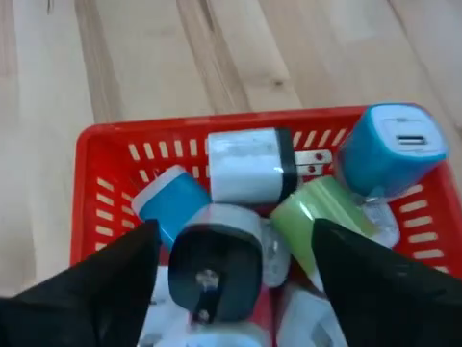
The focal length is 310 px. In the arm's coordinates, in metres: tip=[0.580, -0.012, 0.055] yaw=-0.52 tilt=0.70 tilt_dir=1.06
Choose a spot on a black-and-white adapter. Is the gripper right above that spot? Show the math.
Black-and-white adapter: pixel (215, 270)
Where the gripper would land: (238, 230)
Gap right in the image: about -0.009 m
Gap up in the image: about -0.014 m
Image right, in the arm's axes = (cos(yaw), sin(yaw)) = (cos(-0.52), sin(-0.52)) = (0.868, -0.497)
Image up, in the arm's axes = (-sin(yaw), cos(yaw)) = (0.497, 0.868)
Move = gap right * image right + gap up * image up = -0.009 * (0.868, -0.497) + (-0.014) * (0.497, 0.868) = (-0.015, -0.008) m
Target = tip + move = (0.580, -0.012) + (-0.015, -0.008) = (0.565, -0.020) m
Length of the move = sqrt((-0.015)^2 + (-0.008)^2) = 0.017 m
Lined up (within 0.02 m)? 0.017 < 0.02, so yes
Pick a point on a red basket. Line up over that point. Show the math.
Red basket: pixel (106, 154)
Where the gripper would land: (238, 230)
Gap right in the image: about -0.056 m
Gap up in the image: about 0.035 m
Image right, in the arm's axes = (cos(yaw), sin(yaw)) = (cos(-0.52), sin(-0.52)) = (0.868, -0.497)
Image up, in the arm's axes = (-sin(yaw), cos(yaw)) = (0.497, 0.868)
Move = gap right * image right + gap up * image up = -0.056 * (0.868, -0.497) + 0.035 * (0.497, 0.868) = (-0.031, 0.058) m
Target = tip + move = (0.580, -0.012) + (-0.031, 0.058) = (0.549, 0.046) m
Length of the move = sqrt((-0.031)^2 + 0.058^2) = 0.066 m
Lined up to begin with (within 0.02 m)? 0.066 >= 0.02, so no
